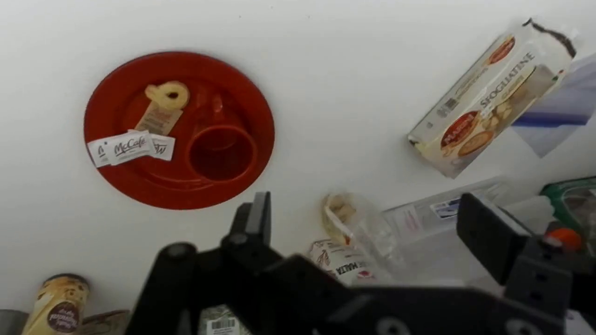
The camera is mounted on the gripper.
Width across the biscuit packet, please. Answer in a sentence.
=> The real-world width of the biscuit packet is close to 11.6 cm.
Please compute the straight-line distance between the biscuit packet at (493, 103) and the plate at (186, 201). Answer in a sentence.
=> A straight line from the biscuit packet to the plate would be 50.8 cm long.
